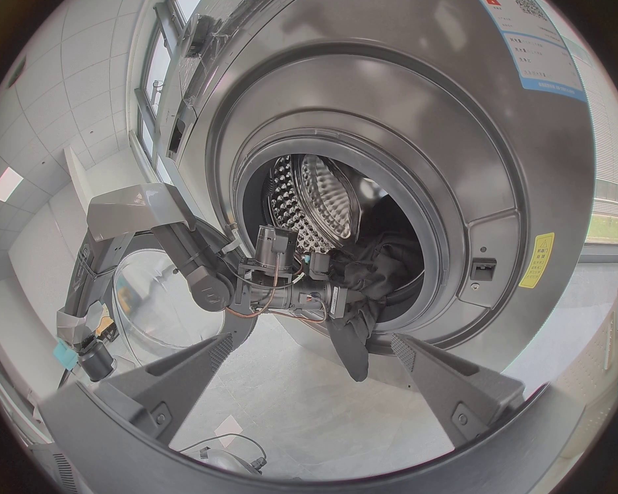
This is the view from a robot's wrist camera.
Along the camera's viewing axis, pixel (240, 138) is 17.4 centimetres out.
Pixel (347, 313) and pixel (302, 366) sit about 44.5 centimetres from each other.
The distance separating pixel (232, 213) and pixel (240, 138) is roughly 15.3 centimetres.
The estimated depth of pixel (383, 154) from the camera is 11.1 centimetres.
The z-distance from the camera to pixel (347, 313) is 25.3 centimetres.
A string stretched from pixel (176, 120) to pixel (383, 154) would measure 31.6 centimetres.
